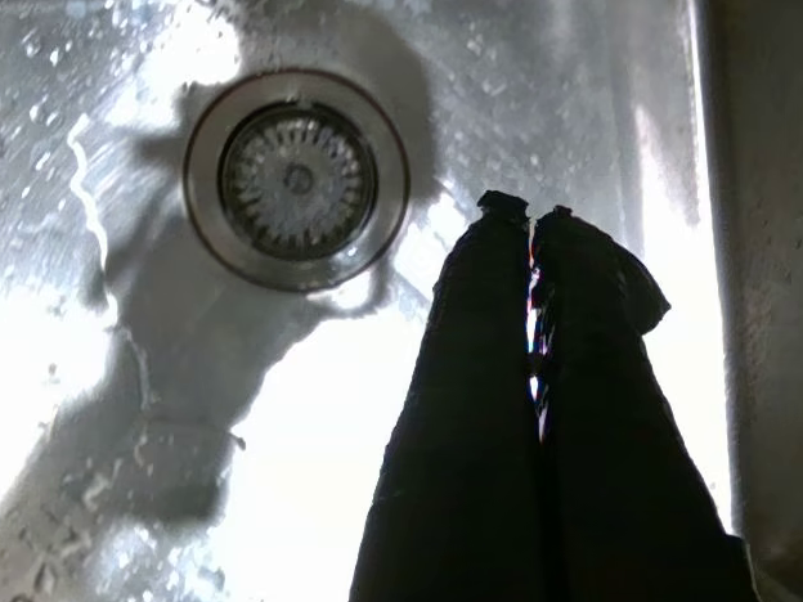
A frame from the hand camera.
> Range to the drain at column 295, row 166, in mm? Reply in plain English.
Estimated at 451 millimeters.
> Does the drain at column 295, row 166 surpass 70 millimeters in width? (Y/N)
Y.
